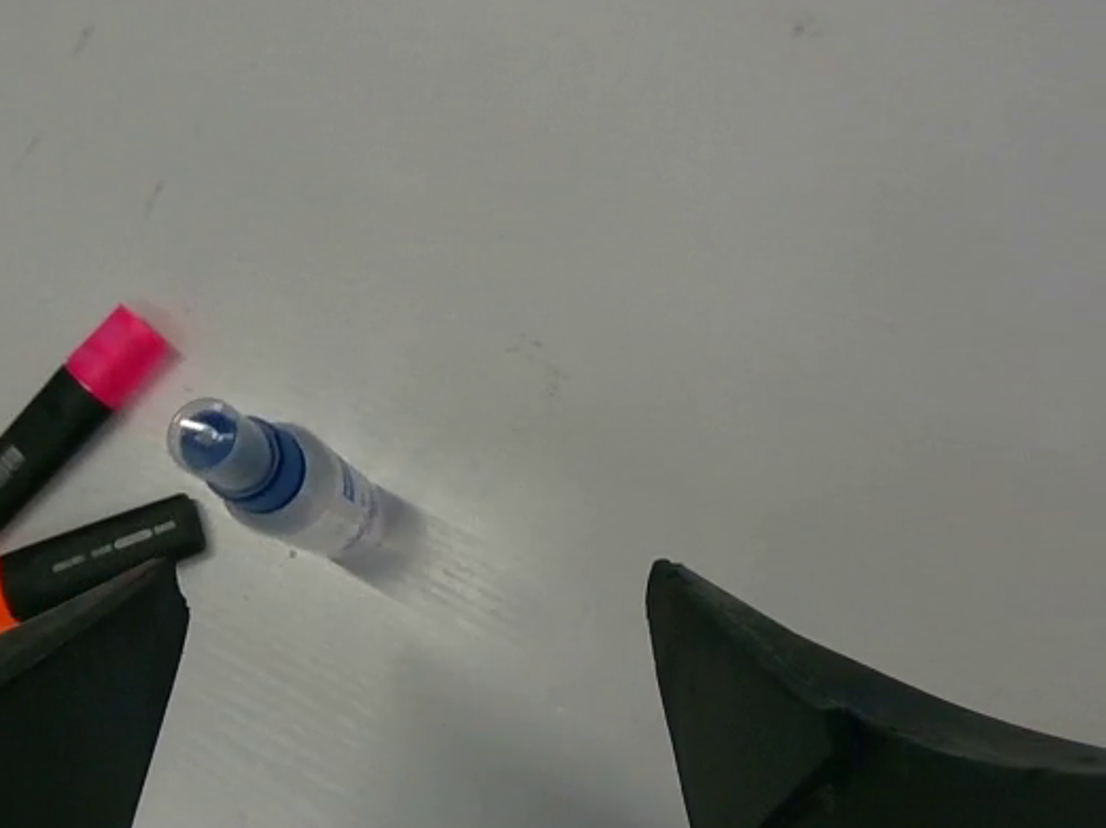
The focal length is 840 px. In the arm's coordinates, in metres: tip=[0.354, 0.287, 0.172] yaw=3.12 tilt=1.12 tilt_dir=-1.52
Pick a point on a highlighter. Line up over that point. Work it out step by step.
Highlighter: pixel (122, 355)
Spot straight below the gripper: (493, 633)
Offset right in the image ≈ -0.137 m
Offset up in the image ≈ 0.102 m
Image right, in the arm's axes = (cos(yaw), sin(yaw)) = (cos(3.12), sin(3.12)) = (-1.000, 0.022)
Image up, in the arm's axes = (-sin(yaw), cos(yaw)) = (-0.022, -1.000)
Move = offset right × image right + offset up × image up = -0.137 × (-1.000, 0.022) + 0.102 × (-0.022, -1.000) = (0.135, -0.105) m
New position = tip + move = (0.354, 0.287) + (0.135, -0.105) = (0.489, 0.182) m
Distance to move = √(0.135² + (-0.105)²) = 0.171 m
Lined up already (within 0.02 m)? 0.171 ≥ 0.02, so no
